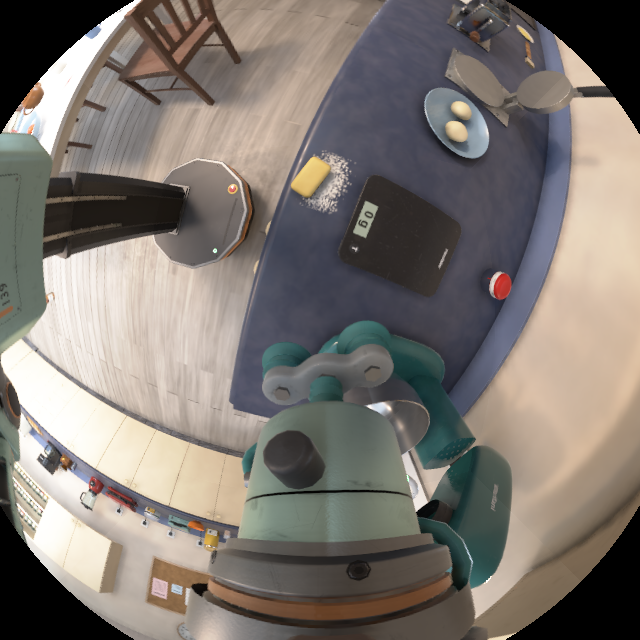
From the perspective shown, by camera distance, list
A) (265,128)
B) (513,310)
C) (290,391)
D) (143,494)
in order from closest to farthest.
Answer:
(290,391) → (513,310) → (265,128) → (143,494)

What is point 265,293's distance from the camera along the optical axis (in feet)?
1.33

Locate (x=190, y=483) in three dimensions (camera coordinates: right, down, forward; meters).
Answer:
(-1.173, 1.481, 1.392)

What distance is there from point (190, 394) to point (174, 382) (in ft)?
0.57

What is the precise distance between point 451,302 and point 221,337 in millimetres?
1396

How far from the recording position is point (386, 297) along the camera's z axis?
1.400ft

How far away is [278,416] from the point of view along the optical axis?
0.07 m

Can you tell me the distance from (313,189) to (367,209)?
0.10 meters

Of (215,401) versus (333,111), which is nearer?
(333,111)

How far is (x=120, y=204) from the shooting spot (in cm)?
43.0

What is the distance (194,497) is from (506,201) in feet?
8.46

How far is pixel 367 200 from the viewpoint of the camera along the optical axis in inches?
13.03

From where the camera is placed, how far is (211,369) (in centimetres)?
153.4

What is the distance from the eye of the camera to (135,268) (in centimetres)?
115.6

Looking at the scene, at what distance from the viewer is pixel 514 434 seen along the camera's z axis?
0.32m

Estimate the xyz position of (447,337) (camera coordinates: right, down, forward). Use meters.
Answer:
(0.311, 0.043, 0.482)

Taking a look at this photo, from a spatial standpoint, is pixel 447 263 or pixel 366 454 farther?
pixel 447 263

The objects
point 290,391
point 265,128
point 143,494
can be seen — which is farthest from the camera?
point 143,494

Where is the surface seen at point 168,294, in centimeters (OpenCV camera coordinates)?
(-102.8, -17.3, 126.5)

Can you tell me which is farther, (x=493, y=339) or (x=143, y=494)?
(x=143, y=494)

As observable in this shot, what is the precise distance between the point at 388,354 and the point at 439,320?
0.43m

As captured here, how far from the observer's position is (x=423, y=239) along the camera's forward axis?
36.4cm

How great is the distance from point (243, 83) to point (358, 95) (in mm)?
1249
